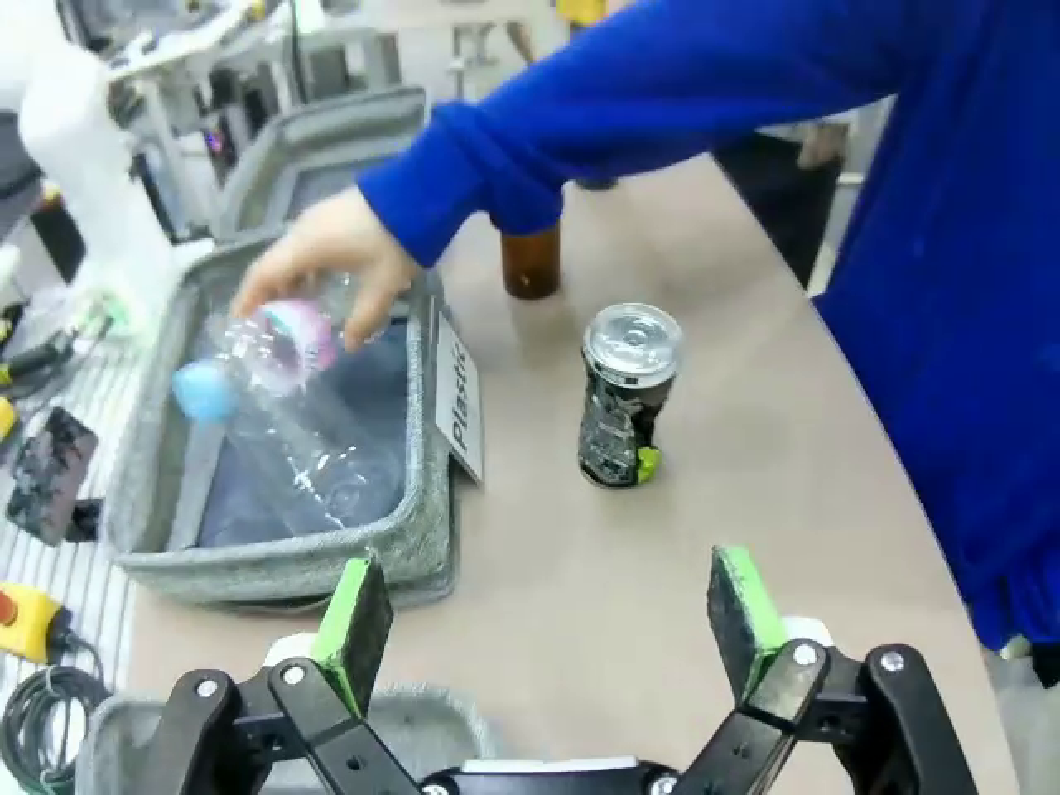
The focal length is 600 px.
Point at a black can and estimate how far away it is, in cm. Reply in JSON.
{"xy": [631, 346], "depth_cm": 32.0}
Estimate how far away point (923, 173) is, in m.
0.374
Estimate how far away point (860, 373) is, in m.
0.513
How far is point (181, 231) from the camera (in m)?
1.974
